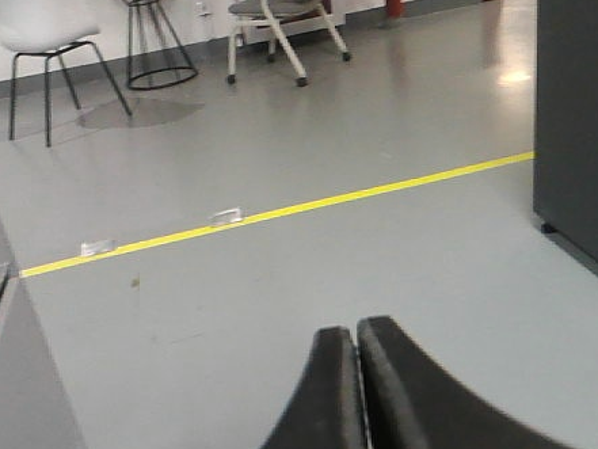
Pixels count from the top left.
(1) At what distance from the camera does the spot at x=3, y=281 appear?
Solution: Estimated at 102.1 cm.
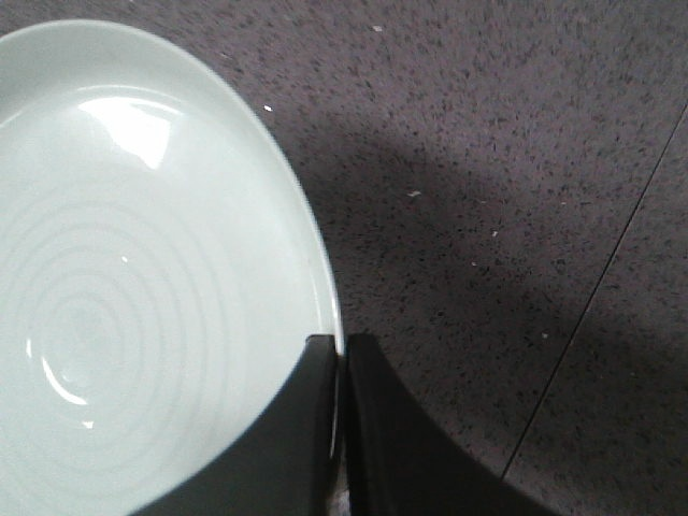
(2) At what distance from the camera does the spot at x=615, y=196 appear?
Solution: Estimated at 27.2 cm.
